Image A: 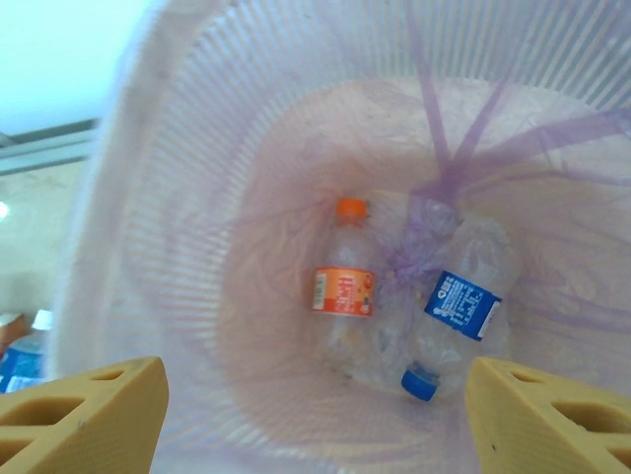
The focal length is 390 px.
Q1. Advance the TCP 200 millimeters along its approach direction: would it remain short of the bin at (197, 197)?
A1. nope

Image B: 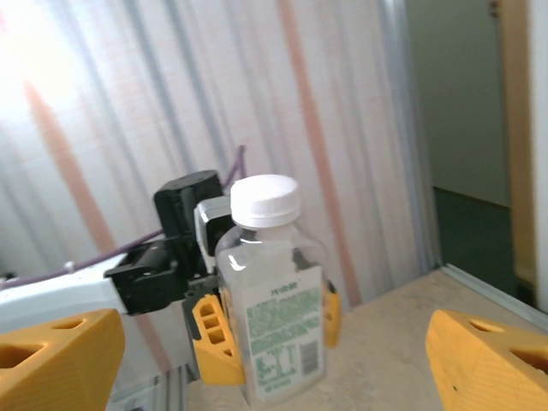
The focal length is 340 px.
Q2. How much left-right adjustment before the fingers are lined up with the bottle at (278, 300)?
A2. 2 millimeters to the right

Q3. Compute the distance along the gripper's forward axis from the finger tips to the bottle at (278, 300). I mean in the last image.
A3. about 85 millimeters

